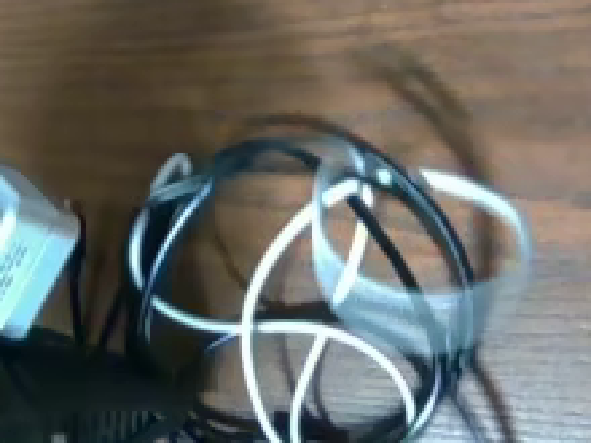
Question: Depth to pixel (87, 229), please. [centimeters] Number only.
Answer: 37.1

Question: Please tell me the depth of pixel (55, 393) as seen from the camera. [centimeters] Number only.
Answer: 26.6

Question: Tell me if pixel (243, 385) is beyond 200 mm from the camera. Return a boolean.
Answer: True

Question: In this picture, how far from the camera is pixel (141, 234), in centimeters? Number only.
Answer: 33.6

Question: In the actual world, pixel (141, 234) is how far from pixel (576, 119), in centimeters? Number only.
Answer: 16.1

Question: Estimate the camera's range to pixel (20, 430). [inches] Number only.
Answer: 9.7

